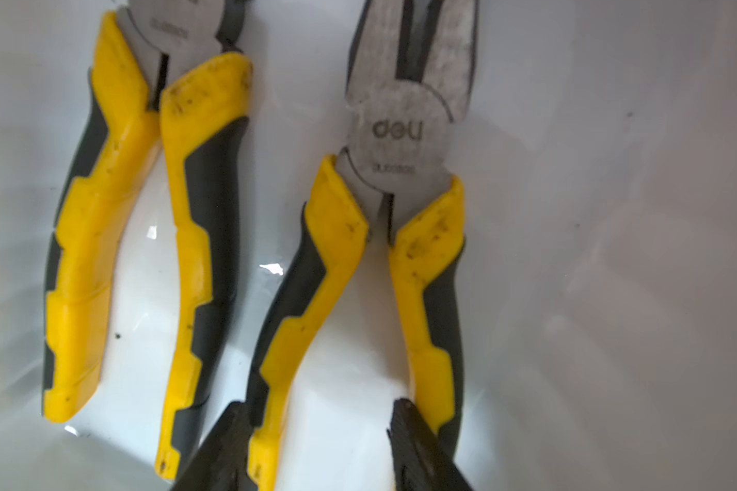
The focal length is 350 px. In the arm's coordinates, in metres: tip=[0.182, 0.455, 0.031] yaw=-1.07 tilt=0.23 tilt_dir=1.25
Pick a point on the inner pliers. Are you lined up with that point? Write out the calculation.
Inner pliers: at (404, 133)
Where the gripper would land: (333, 381)
Offset right in the image: about 0.016 m
Offset up in the image: about 0.072 m
Image right, in the arm's axes = (cos(yaw), sin(yaw)) = (cos(-1.07), sin(-1.07)) = (0.480, -0.877)
Image up, in the arm's axes = (-sin(yaw), cos(yaw)) = (0.877, 0.480)
Move = offset right * image right + offset up * image up = 0.016 * (0.480, -0.877) + 0.072 * (0.877, 0.480) = (0.071, 0.021) m
New position = tip + move = (0.182, 0.455) + (0.071, 0.021) = (0.253, 0.476) m
Distance to move = sqrt(0.071^2 + 0.021^2) = 0.074 m
Lined up (within 0.02 m)? 0.074 >= 0.02, so no
